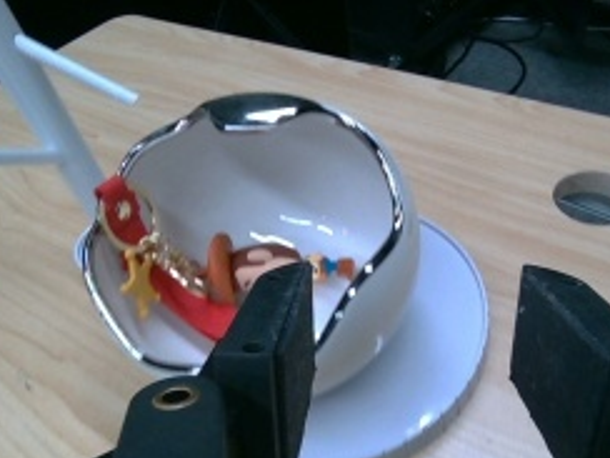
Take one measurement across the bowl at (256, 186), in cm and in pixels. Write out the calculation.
Real size ≈ 13.3 cm
Edges: (99, 218), (419, 260)
Size in pixels = sqrt((419 - 99)^2 + (260 - 218)^2) = 323 px
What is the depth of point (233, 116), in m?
0.215
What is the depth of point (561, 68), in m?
1.582
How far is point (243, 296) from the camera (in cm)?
26.4
